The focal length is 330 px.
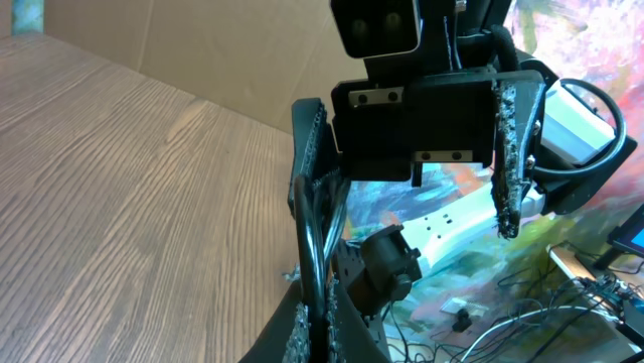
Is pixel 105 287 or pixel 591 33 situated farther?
pixel 591 33

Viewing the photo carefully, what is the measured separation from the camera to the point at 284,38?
80.2cm

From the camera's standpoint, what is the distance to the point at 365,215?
1.185 meters

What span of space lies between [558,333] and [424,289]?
1.633 feet

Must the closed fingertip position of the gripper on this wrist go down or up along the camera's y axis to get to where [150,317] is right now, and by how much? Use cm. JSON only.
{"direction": "down", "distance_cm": 13.1}

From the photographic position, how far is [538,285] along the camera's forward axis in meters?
1.424

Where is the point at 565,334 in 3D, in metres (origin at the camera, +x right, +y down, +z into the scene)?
(0.845, 0.531, 1.131)

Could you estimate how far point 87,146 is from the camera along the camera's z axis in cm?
55.7

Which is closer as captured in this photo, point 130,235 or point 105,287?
point 105,287

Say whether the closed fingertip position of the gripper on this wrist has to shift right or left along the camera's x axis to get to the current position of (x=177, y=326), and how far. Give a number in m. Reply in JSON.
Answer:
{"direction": "left", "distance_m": 0.179}

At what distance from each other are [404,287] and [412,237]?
2.77 inches

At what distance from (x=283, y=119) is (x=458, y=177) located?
2.054 ft

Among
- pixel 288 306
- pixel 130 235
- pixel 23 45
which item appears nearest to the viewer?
pixel 288 306

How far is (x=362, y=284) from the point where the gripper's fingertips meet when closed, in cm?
42.6

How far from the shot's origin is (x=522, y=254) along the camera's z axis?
1367 mm

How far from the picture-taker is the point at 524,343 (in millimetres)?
1211

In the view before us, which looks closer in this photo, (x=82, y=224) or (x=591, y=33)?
(x=82, y=224)

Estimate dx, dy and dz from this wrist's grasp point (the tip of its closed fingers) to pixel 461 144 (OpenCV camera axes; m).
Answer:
(0.088, -0.057, 0.111)

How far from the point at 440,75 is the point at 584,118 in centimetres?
28.1

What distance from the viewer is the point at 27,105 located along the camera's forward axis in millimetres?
565

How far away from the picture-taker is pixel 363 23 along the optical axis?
171mm

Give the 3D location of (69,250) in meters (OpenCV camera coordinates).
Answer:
(-0.321, 0.087, 0.410)

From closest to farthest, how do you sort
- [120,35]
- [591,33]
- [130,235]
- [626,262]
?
[130,235]
[120,35]
[591,33]
[626,262]

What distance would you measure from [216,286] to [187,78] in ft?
1.950

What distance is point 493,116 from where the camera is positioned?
0.610 feet

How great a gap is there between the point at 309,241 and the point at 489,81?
0.463ft

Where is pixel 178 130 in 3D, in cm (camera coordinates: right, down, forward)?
(-31.7, -11.3, 71.7)
